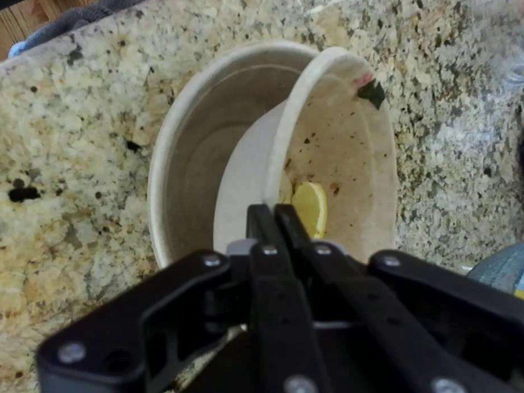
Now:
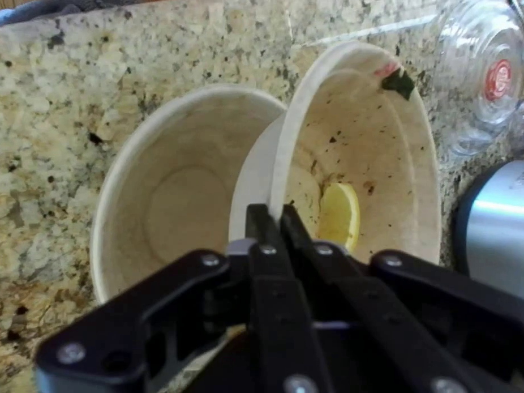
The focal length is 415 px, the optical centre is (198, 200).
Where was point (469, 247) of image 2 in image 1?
out of view
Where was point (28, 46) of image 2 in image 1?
[48, 67]
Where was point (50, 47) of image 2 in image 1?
[70, 64]
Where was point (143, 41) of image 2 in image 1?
[160, 37]
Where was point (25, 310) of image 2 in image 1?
hidden
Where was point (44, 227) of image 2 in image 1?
[102, 244]
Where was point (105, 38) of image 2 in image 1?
[122, 43]
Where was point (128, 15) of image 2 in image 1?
[139, 13]
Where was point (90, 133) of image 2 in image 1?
[127, 142]
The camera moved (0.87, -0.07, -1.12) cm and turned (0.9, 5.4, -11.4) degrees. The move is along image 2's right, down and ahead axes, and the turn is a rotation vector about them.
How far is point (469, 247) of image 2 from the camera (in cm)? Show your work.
In image 1: out of view, so can't triangulate
Depth ~ 58.2 cm
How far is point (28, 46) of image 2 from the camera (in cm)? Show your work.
In image 1: (48, 67)
Lens distortion: small
Corrected for the turn = (48, 67) rotated by (-0.9, -5.4, 11.4) degrees = (33, 38)
Shift in y = 38 - 46 = -8 px, too small to triangulate
Depth ~ 26.3 cm
